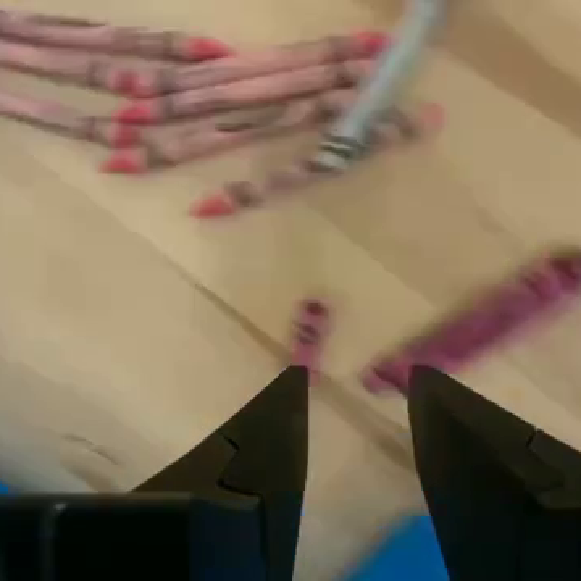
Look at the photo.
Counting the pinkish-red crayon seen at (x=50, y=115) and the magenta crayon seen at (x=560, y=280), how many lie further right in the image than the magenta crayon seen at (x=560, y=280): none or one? None.
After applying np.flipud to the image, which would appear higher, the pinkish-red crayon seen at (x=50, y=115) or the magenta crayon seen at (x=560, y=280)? The magenta crayon.
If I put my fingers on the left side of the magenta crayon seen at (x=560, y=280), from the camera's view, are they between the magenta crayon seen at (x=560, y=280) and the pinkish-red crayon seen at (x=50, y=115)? Yes.
